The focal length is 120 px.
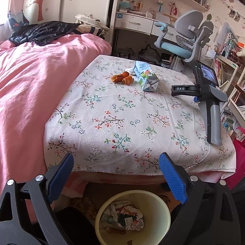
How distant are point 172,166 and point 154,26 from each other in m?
1.422

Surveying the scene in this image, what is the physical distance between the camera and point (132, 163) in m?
0.196

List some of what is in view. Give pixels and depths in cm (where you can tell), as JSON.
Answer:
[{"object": "black bag", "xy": [41, 32]}, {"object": "blue-grey milk carton", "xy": [145, 76], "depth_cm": 30.5}, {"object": "white tissue scrap", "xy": [131, 70], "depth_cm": 38.4}, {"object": "cream bin", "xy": [165, 215], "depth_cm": 24.6}, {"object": "floral cloth", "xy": [116, 120], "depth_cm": 22.0}, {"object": "pink duvet", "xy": [12, 98]}]

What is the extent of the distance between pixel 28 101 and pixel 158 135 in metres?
0.263

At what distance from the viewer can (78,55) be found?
385mm

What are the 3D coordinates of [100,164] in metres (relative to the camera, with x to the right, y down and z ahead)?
(-0.039, 0.077, 0.201)

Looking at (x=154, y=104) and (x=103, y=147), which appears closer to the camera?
(x=103, y=147)

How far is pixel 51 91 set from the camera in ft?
0.712

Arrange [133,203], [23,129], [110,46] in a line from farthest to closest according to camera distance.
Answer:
1. [110,46]
2. [133,203]
3. [23,129]

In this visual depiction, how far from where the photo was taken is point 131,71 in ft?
1.258

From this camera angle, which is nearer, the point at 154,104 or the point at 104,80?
the point at 154,104

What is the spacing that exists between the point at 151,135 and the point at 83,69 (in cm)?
31.9

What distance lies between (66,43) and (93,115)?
590mm

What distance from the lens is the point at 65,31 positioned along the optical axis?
53.5cm

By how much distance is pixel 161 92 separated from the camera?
347mm

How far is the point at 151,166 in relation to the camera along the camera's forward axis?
0.206m

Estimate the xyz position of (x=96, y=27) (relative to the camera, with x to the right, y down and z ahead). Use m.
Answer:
(-0.187, -0.729, 0.657)

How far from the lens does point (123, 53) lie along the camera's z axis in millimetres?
1368
